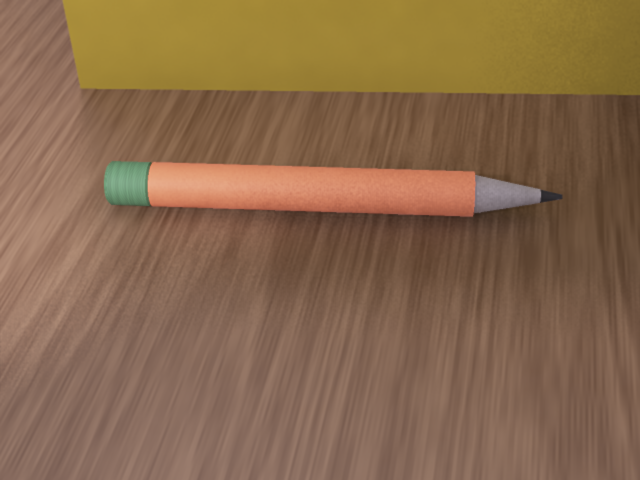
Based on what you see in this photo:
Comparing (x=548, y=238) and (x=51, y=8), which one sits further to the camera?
(x=51, y=8)

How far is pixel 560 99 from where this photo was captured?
1.243ft

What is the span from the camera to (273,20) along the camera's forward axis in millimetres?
368

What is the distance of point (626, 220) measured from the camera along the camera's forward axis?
32.6cm

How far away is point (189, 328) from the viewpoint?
0.29 metres

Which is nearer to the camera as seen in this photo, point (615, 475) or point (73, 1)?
point (615, 475)

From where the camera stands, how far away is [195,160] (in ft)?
1.17

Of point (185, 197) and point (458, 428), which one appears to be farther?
point (185, 197)

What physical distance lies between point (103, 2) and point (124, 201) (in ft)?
0.27

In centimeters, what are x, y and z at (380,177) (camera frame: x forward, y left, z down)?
(32.3, -1.9, -2.0)

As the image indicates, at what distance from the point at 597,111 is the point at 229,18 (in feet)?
0.45

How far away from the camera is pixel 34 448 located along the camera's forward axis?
0.863ft

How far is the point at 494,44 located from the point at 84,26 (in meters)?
0.15

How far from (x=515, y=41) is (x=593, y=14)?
0.03m

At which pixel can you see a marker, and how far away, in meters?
[313,189], 0.323 meters

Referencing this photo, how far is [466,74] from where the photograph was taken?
37.8 centimetres

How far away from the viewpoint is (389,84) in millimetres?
383

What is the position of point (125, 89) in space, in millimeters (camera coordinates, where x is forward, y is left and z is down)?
(391, 74, -57)
